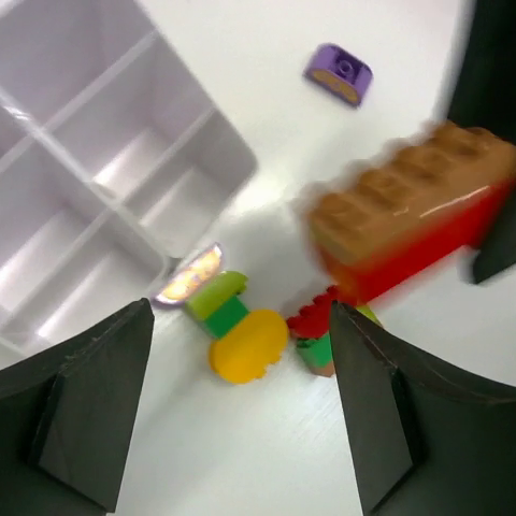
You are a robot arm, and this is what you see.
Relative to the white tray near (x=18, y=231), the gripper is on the right.
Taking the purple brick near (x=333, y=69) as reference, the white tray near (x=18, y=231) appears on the left side in the photo.
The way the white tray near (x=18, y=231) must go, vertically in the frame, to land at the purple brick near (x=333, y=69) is up.
